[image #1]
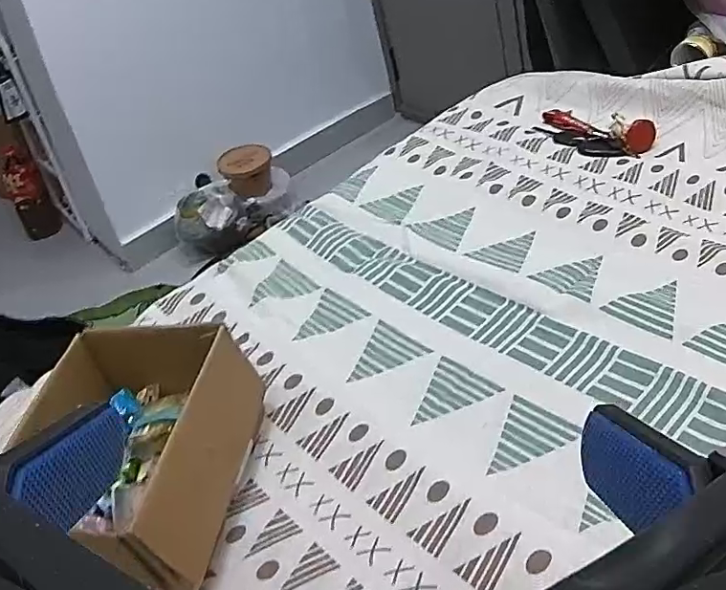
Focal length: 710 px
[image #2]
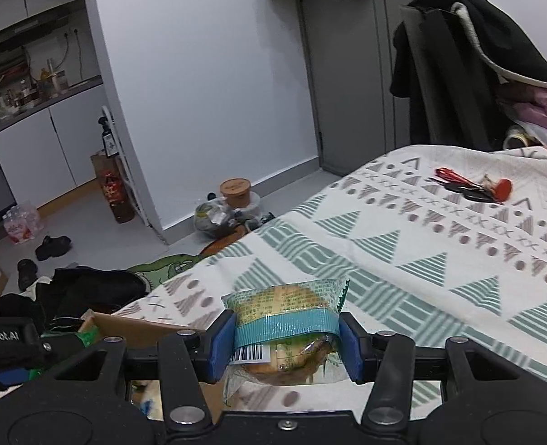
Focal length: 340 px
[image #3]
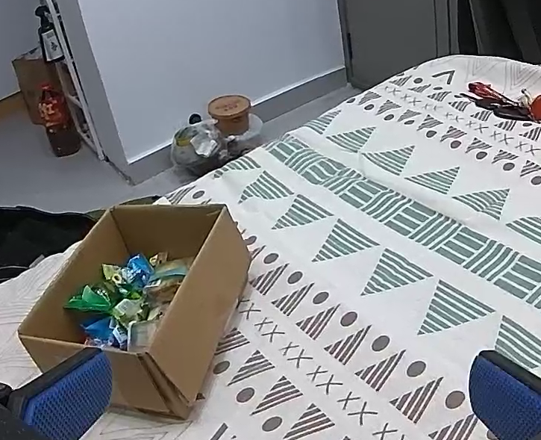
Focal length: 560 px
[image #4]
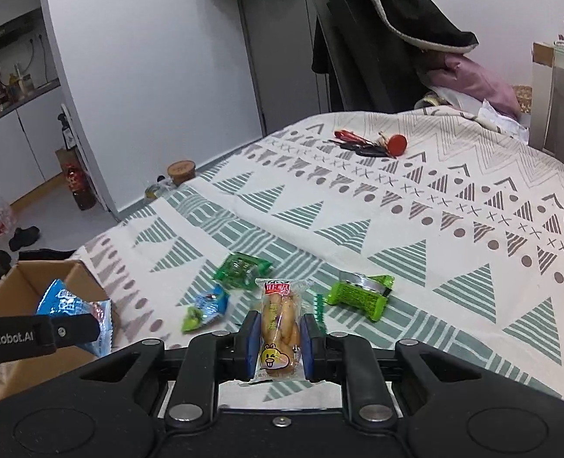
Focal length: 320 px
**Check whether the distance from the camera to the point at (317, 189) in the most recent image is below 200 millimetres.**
No.

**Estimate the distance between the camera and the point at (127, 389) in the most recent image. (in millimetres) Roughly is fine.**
60

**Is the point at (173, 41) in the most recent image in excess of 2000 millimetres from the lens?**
No.

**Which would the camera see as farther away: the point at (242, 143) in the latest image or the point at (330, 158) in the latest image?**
point at (242, 143) in the latest image

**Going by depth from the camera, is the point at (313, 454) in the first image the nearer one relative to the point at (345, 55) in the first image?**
Yes.

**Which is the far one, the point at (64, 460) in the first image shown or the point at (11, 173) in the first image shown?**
point at (11, 173) in the first image shown

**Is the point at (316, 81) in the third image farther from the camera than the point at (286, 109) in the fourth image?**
Yes.

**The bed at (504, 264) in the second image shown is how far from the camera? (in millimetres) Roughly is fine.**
370

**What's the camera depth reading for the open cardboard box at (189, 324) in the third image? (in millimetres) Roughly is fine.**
486

